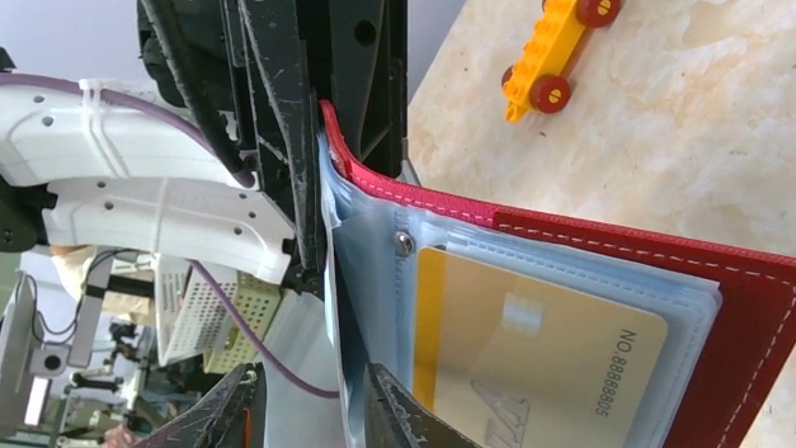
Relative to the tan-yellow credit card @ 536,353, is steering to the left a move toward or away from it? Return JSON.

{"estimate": "away from"}

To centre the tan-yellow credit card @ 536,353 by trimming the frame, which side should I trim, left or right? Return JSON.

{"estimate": "left"}

